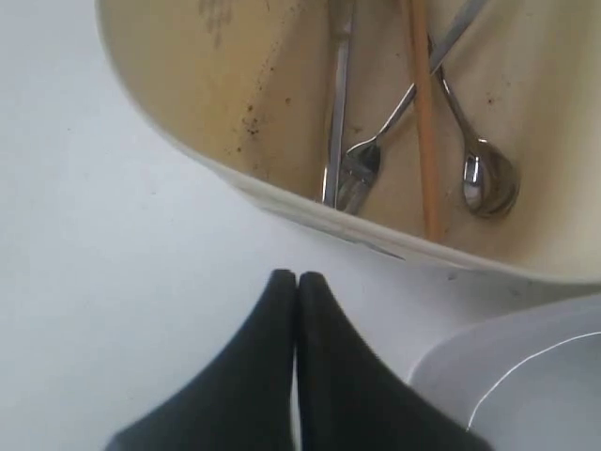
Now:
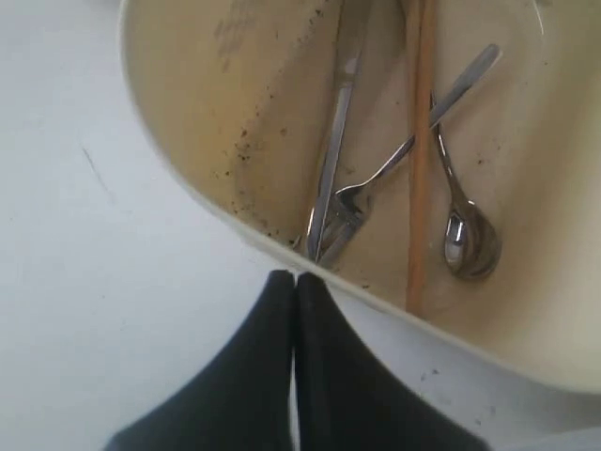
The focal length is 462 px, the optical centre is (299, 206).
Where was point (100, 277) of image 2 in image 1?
[143, 183]
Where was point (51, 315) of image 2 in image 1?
[104, 217]
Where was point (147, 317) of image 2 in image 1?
[188, 214]
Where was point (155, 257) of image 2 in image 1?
[190, 163]
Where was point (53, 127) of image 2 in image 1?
[92, 57]
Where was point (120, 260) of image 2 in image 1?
[160, 168]
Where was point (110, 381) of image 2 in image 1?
[160, 270]
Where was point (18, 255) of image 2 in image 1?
[72, 169]
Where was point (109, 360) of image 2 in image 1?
[158, 252]
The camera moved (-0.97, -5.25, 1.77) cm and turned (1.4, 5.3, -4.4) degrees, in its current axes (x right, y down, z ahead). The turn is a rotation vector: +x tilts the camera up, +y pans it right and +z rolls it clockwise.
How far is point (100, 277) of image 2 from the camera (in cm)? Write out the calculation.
Match in image 1: (143, 183)
Lens distortion: small
With the camera's turn undone = (143, 183) rotated by (-1.4, -5.3, 4.4) degrees = (96, 180)
Parallax in y = 180 - 277 = -97 px
Pixels from centre = 180 - 206 = -26 px
Depth = (focal length * move down - pixels from centre * move ahead) / parallax = (462 * (-5.25) - (-26) * 1.77) / (-97) = (-2425.5 - (-46.02)) / (-97) = -2379.48 / (-97) = 24.5 cm
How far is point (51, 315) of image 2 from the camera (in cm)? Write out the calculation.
Match in image 1: (104, 217)
Lens distortion: small
With the camera's turn undone = (104, 217) rotated by (-1.4, -5.3, 4.4) degrees = (51, 212)
Parallax in y = 212 - 315 = -103 px
Pixels from centre = 212 - 206 = 6 px
Depth = (focal length * move down - pixels from centre * move ahead) / parallax = (462 * (-5.25) - 6 * 1.77) / (-103) = (-2425.5 - 10.62) / (-103) = -2436.12 / (-103) = 23.7 cm
